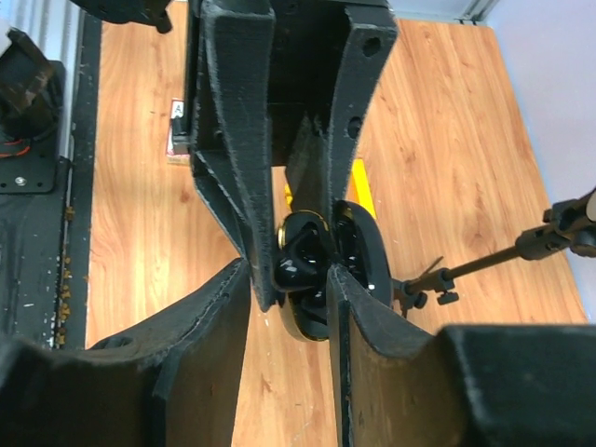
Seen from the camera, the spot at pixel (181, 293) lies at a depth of 50.1 cm.
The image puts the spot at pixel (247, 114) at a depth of 14.7 cm.
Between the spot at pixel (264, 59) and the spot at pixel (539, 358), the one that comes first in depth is the spot at pixel (539, 358).
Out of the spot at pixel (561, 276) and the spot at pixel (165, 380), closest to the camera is the spot at pixel (165, 380).
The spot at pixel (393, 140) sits 64.2 cm from the camera.
